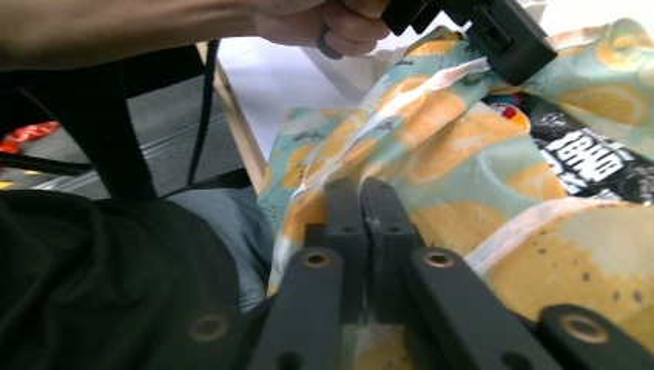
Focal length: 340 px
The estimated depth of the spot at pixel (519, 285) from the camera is 8.5 centimeters.
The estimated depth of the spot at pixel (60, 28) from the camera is 26.0 centimeters.
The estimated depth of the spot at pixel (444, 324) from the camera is 5.7 centimeters.
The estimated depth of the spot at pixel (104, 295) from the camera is 23.6 centimeters.
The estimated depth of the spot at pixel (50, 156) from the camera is 144.4 centimeters.
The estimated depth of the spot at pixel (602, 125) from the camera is 15.9 centimeters.
